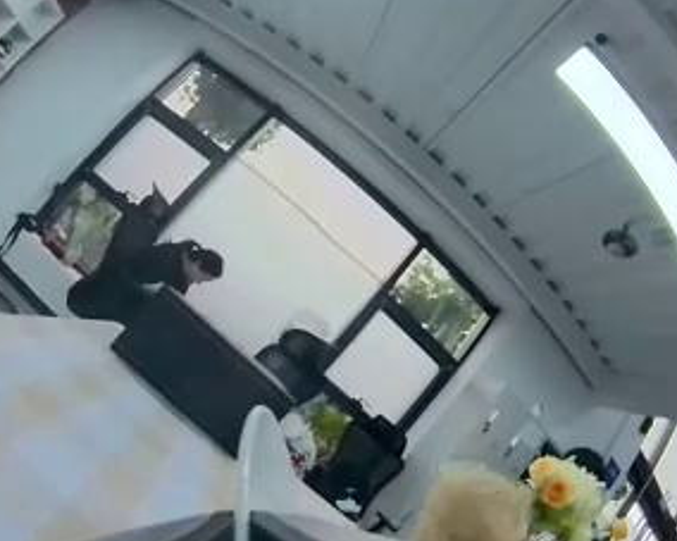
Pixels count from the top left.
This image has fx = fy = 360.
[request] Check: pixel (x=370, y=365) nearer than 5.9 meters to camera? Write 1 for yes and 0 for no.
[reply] 1
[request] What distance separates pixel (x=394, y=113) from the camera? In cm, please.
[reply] Roughly 281.0 centimeters from the viewpoint.
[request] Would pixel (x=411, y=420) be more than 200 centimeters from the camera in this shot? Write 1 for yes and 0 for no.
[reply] 1
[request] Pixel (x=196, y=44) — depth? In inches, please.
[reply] Around 110.7 inches.
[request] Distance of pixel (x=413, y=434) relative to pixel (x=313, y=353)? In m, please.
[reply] The distance is about 1.578 meters.
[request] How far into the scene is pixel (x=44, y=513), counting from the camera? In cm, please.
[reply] Pixel (x=44, y=513) sits about 9.3 centimeters away.
